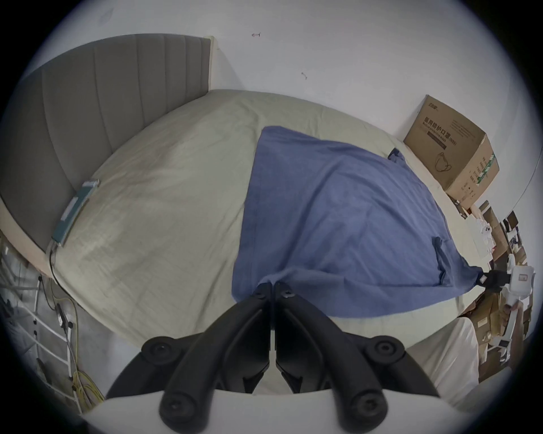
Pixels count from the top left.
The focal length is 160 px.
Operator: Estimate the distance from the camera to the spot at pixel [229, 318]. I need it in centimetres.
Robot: 6.6 cm
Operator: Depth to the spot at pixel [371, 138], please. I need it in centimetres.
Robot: 60.7 cm
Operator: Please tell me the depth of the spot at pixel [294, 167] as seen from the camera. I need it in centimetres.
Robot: 31.0 cm
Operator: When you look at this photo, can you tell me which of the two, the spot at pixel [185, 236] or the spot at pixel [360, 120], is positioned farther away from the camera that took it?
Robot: the spot at pixel [360, 120]
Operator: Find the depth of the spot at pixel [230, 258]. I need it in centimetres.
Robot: 18.7 cm
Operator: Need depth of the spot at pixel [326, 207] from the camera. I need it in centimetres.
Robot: 25.8 cm
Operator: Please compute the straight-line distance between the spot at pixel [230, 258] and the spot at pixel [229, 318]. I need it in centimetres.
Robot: 12.4 cm
